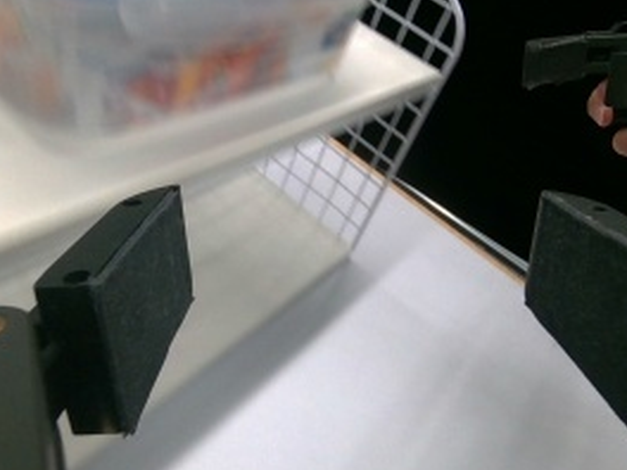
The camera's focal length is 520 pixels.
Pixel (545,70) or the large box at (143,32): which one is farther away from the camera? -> Pixel (545,70).
